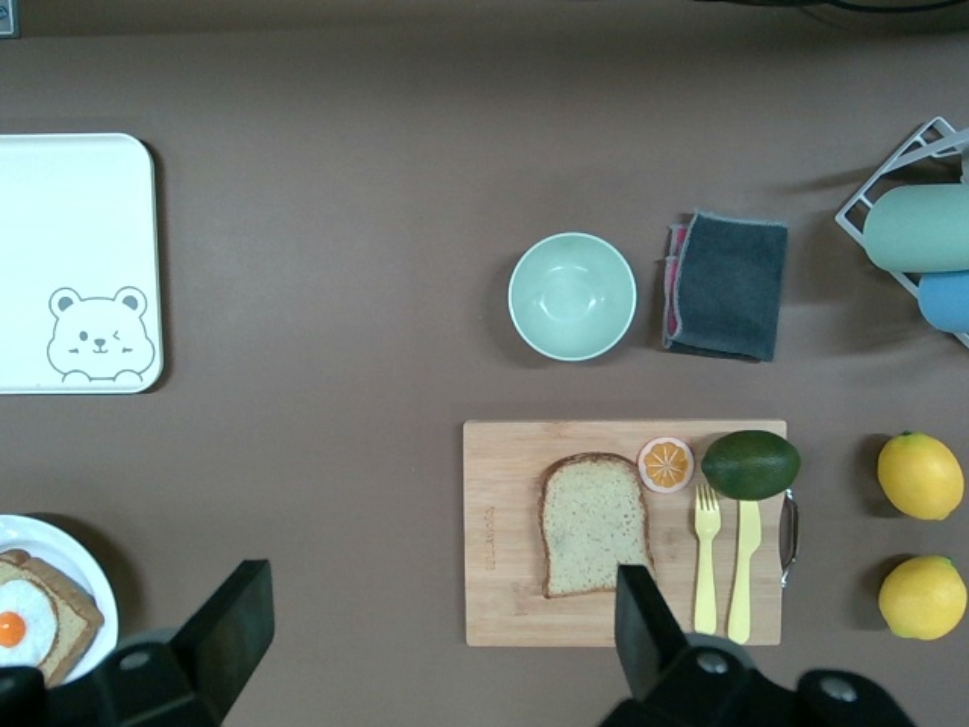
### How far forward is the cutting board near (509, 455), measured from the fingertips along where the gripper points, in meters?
Roughly 0.43 m.

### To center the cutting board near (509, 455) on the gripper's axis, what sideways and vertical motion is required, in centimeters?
It's 4 cm to the right and 8 cm down in the gripper's frame.

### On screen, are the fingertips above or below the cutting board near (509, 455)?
In the shot, the fingertips are below the cutting board near (509, 455).

